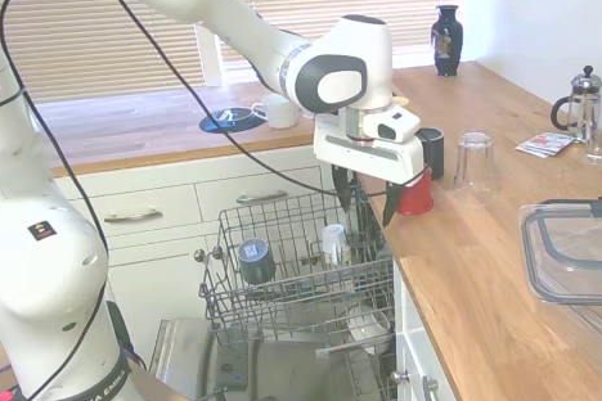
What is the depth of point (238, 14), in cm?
70.2
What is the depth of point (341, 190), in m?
0.886
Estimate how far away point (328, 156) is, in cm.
86.2
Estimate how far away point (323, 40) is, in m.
0.706
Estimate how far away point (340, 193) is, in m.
0.890
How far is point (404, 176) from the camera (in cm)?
78.9
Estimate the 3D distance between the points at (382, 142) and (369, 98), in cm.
7.1
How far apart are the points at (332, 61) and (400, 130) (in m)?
0.149
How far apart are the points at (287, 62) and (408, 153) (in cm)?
22.4
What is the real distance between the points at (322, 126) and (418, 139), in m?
0.168
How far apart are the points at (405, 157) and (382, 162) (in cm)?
5.0
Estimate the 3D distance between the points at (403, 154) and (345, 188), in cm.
16.2
